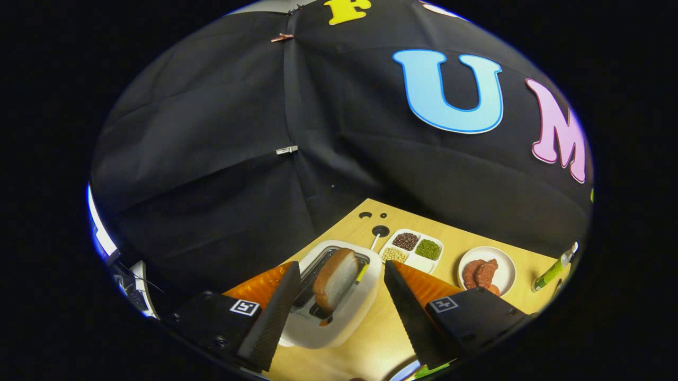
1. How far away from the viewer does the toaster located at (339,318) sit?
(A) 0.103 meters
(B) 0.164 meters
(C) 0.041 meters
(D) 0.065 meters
(B)
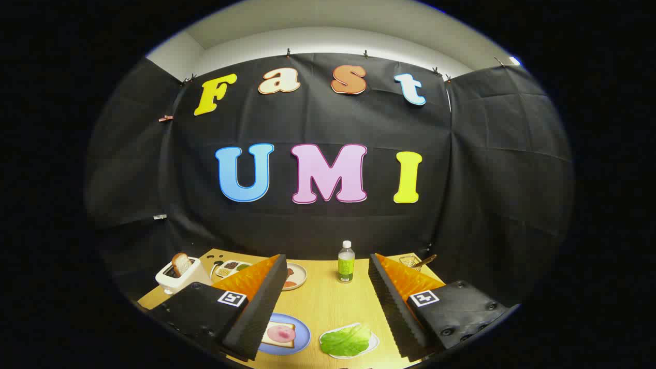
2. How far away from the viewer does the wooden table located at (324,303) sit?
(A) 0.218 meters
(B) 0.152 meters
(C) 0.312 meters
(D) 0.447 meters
(D)
